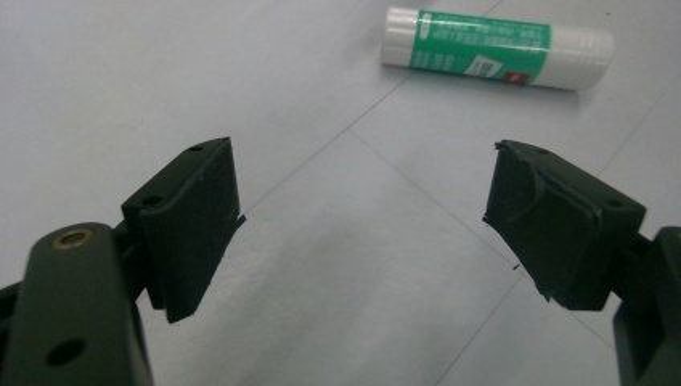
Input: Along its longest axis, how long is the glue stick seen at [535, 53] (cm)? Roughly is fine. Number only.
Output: 10
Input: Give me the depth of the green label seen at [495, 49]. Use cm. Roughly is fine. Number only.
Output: 15
